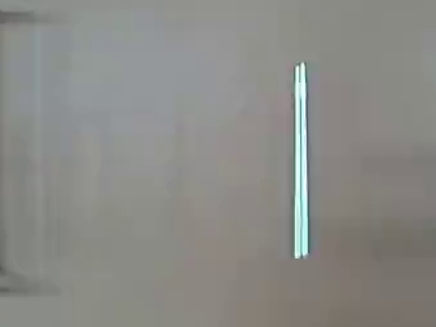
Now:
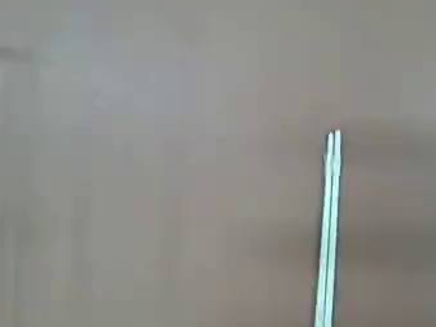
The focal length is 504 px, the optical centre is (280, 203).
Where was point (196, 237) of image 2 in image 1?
[197, 155]
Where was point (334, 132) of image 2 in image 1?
[299, 65]
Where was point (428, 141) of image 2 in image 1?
[376, 68]
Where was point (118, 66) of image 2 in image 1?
[130, 24]
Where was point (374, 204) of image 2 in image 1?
[336, 122]
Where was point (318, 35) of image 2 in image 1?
out of view
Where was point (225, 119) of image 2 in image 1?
[215, 60]
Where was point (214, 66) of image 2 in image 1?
[203, 19]
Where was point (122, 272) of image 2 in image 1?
[141, 187]
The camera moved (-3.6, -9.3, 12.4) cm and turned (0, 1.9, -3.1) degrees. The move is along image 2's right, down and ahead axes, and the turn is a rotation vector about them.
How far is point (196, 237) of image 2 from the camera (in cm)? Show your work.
Same point in image 1: (197, 155)
Lens distortion: small
Corrected for the turn = (197, 155) rotated by (0, -1.9, 3.1) degrees = (182, 150)
Shift in y = 150 - 237 = -87 px
Pixels from centre = 150 - 203 = -53 px
Depth = (focal length * move down - pixels from centre * move ahead) / shift = (504 * (-9.3) - (-53) * 12.4) / (-87) = (-4687.2 - (-657.2)) / (-87) = -4030 / (-87) = 46.3 cm
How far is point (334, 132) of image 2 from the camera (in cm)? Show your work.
Same point in image 1: (299, 65)
Lens distortion: small
Corrected for the turn = (299, 65) rotated by (0, -1.9, 3.1) degrees = (290, 66)
Shift in y = 66 - 132 = -66 px
Pixels from centre = 66 - 203 = -137 px
Depth = (focal length * move down - pixels from centre * move ahead) / shift = (504 * (-9.3) - (-137) * 12.4) / (-66) = (-4687.2 - (-1698.8)) / (-66) = -2988.4 / (-66) = 45.3 cm
